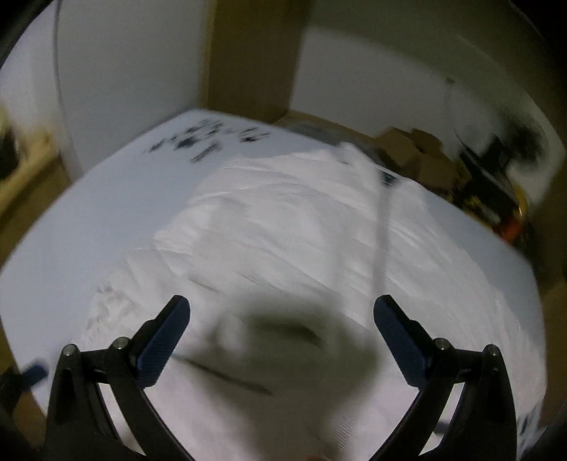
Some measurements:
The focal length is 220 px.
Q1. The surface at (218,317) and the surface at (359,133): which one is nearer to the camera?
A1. the surface at (218,317)

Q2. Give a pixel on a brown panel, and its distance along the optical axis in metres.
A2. (253,57), 0.808m

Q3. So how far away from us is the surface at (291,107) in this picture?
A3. 1.643m

